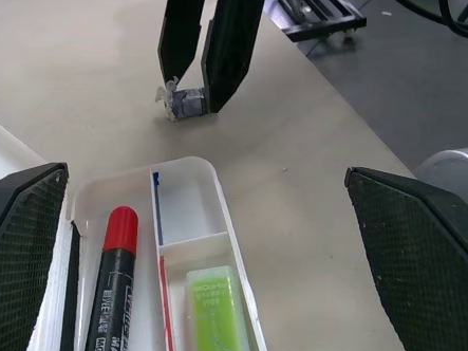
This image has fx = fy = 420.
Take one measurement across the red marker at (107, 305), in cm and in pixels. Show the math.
Physical size ≈ 1.8 cm
Edge pixels: (92, 304), (131, 308)
Size in the image = √((131 − 92)² + (308 − 304)²) = 39 px
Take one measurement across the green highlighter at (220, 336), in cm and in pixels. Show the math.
Physical size ≈ 2.4 cm
Edge pixels: (190, 338), (246, 335)
Size in the image = √((246 − 190)² + (338 − 335)²) = 56 px
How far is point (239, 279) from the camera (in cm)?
18.9
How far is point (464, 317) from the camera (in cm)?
6.1
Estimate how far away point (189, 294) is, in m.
0.189
